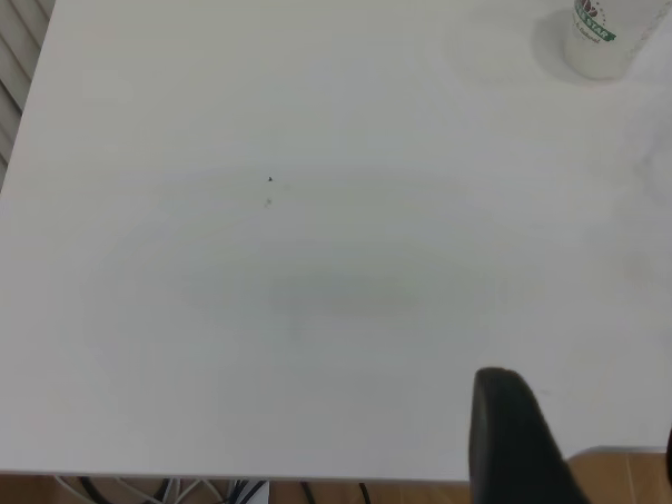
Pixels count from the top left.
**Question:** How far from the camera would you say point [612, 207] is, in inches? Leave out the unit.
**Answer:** 21.4

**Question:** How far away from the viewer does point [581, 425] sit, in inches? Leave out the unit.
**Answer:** 18.7

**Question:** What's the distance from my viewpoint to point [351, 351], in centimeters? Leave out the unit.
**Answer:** 50.2

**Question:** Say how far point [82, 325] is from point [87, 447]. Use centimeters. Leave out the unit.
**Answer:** 9.2

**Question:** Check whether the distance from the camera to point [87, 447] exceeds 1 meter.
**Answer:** no

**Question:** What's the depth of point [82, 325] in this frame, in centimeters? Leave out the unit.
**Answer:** 51.8

